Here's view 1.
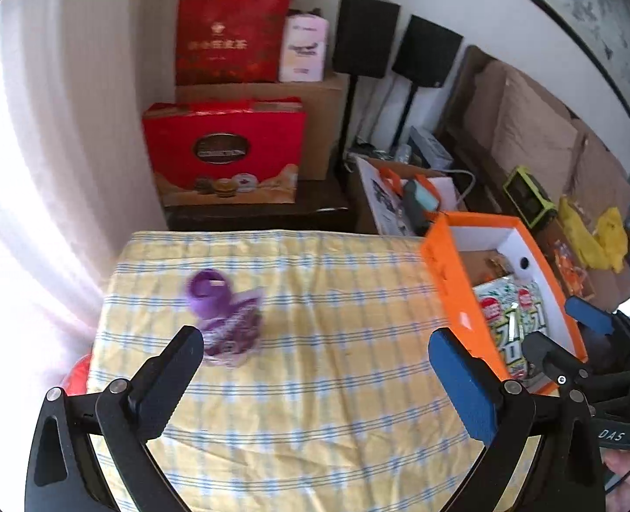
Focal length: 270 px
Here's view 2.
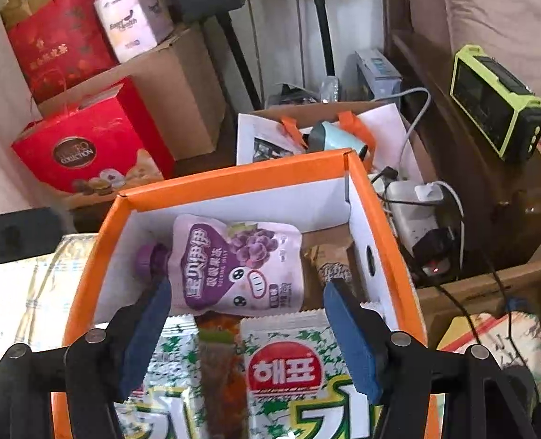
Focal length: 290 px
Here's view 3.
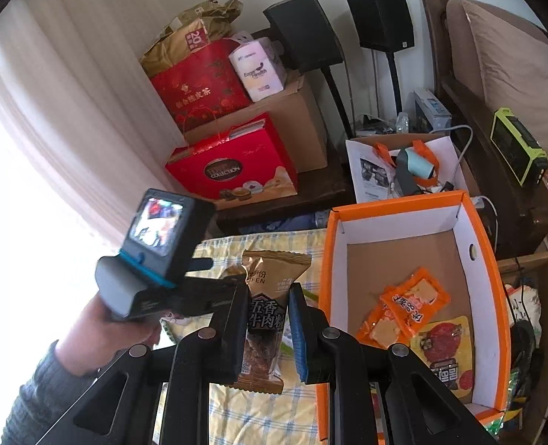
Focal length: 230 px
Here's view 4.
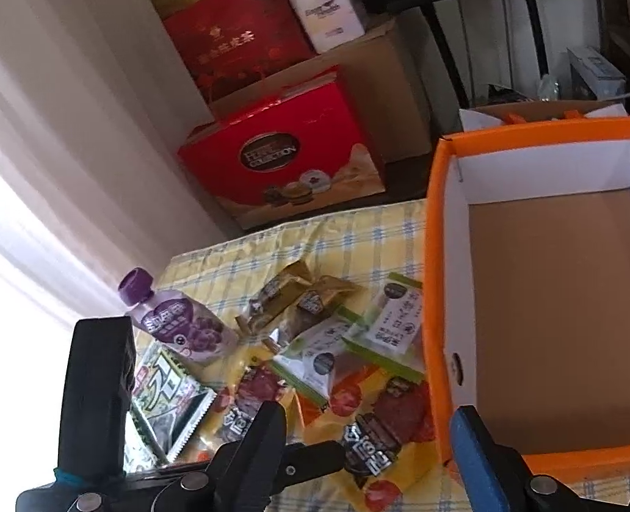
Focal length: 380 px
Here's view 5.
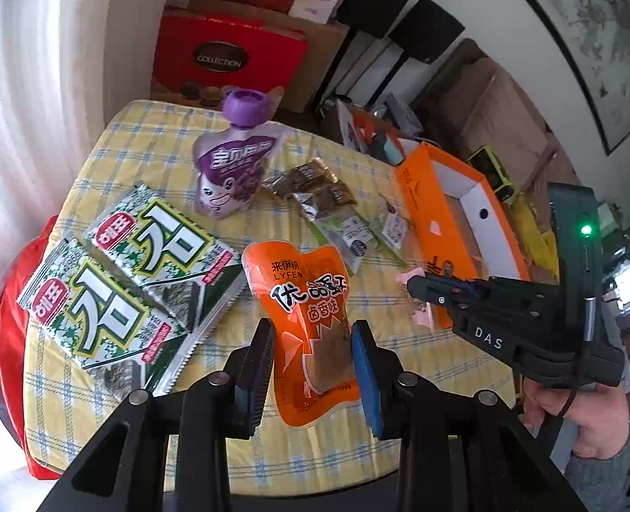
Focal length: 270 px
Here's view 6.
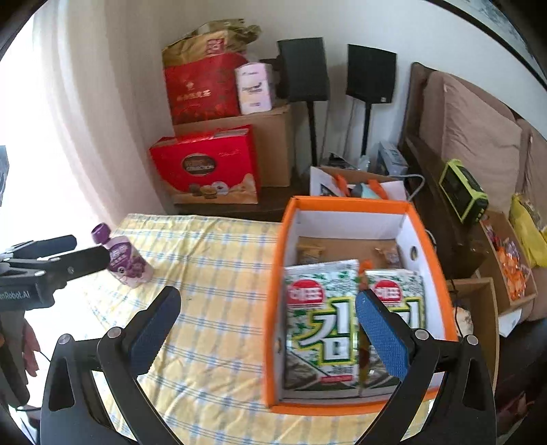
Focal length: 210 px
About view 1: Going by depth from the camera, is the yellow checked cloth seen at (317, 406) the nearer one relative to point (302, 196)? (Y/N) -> Y
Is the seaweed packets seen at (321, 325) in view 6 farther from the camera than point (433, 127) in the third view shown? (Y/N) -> N
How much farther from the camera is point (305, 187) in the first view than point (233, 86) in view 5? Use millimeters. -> 195 mm
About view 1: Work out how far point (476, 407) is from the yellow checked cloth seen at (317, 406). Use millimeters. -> 189 mm
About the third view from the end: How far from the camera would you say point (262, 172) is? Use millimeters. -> 683 mm
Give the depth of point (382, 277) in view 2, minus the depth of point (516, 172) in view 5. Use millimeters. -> -774 mm
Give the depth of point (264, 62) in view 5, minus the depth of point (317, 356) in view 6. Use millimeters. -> 273 mm
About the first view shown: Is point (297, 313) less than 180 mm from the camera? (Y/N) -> N
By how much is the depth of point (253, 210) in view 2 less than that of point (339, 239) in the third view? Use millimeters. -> 64 mm
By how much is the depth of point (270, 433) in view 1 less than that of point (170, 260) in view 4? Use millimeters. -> 364 mm
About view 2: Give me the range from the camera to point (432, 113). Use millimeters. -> 457 mm
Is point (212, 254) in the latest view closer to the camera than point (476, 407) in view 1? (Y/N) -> N
